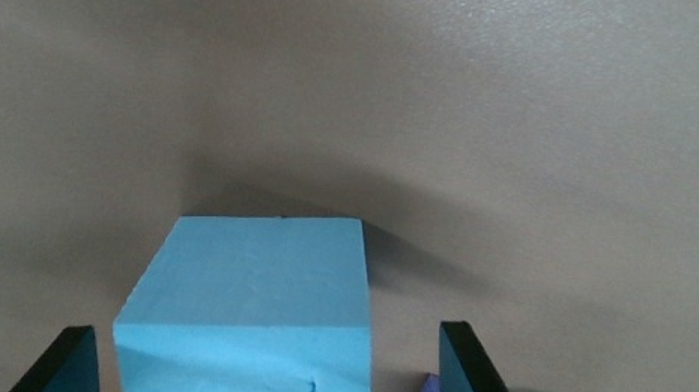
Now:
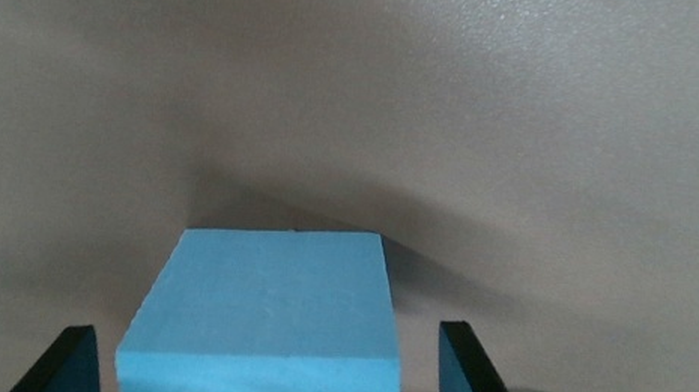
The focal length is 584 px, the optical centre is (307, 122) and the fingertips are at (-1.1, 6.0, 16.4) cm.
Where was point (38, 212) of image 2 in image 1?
[42, 202]
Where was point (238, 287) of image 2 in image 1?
[226, 267]
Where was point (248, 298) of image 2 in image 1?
[236, 276]
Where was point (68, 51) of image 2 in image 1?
[69, 52]
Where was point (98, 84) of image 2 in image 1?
[97, 82]
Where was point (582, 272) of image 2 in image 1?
[552, 253]
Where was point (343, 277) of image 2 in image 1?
[324, 257]
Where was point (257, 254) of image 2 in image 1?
[245, 238]
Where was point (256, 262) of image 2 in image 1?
[244, 245]
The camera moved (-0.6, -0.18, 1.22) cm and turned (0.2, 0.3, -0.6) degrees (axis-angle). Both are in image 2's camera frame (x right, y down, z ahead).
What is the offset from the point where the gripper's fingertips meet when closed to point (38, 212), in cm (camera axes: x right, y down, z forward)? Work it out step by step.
Match in image 1: (42, 202)
Lens distortion: small
Without the rotation = (42, 202) rotated by (-0.2, -0.3, 0.6) degrees = (37, 201)
Disparity in y = 201 - 212 = -11 px
Pixels from centre = 201 - 122 = 79 px
Depth = (focal length * move down - pixels from centre * move ahead) / disparity = (584 * (-0.18) - 79 * 1.22) / (-11) = (-105.12 - 96.38) / (-11) = -201.5 / (-11) = 18.3 cm
Right of the camera = (x - centre x) * depth / focal length = (38 - 307) * 18.3 / 584 = -8.4 cm
Down from the camera = (y - centre y) * depth / focal length = (212 - 122) * 18.3 / 584 = 2.8 cm
From the fingertips = (right, down, depth) - fingertips = (-8.4, 2.8, 18.3) - (-1.1, 6.0, 16.4) = (-7.3, -3.2, 1.9) cm
Between the fingers? no
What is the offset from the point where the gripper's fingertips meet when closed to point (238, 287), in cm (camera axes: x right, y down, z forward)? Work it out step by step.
Match in image 1: (226, 267)
Lens distortion: small
Without the rotation = (226, 267) rotated by (-0.2, -0.3, 0.6) degrees = (221, 268)
Disparity in y = 268 - 287 = -19 px
Pixels from centre = 268 - 122 = 146 px
Depth = (focal length * move down - pixels from centre * move ahead) / disparity = (584 * (-0.18) - 146 * 1.22) / (-19) = (-105.12 - 178.12) / (-19) = -283.24 / (-19) = 14.9 cm
Right of the camera = (x - centre x) * depth / focal length = (238 - 307) * 14.9 / 584 = -1.8 cm
Down from the camera = (y - centre y) * depth / focal length = (287 - 122) * 14.9 / 584 = 4.2 cm
From the fingertips = (right, down, depth) - fingertips = (-1.8, 4.2, 14.9) - (-1.1, 6.0, 16.4) = (-0.7, -1.8, -1.5) cm
Between the fingers? no
